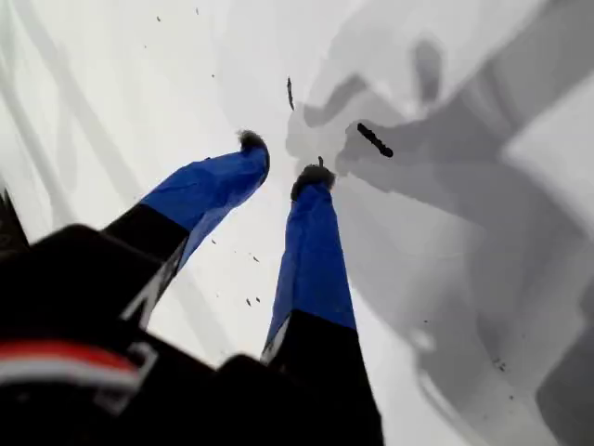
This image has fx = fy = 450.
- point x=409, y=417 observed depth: 19 centimetres
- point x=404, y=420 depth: 19 centimetres
